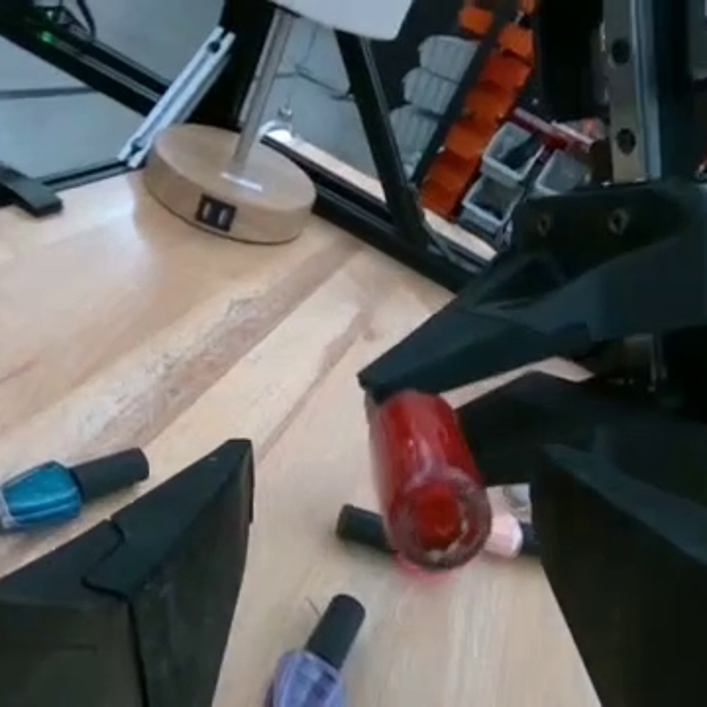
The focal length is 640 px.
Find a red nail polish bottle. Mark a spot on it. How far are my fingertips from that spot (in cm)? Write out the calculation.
Where the fingertips would meet: at (386, 465), depth ~ 10.9 cm
Red nail polish bottle: at (433, 497), depth ~ 10.5 cm
Ahead = object depth - fingertip depth = 10.5 - 10.9 = -0.4 cm
Right of the fingertips ~ 0.7 cm
Down from the fingertips ~ 0.5 cm
Straight-line distance = sqrt(ahead**2 + right**2 + down**2) = sqrt((-0.4)**2 + 0.7**2 + 0.5**2) = 0.9 cm
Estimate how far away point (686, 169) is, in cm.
15.4
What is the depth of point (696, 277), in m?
0.129
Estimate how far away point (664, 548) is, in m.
0.068
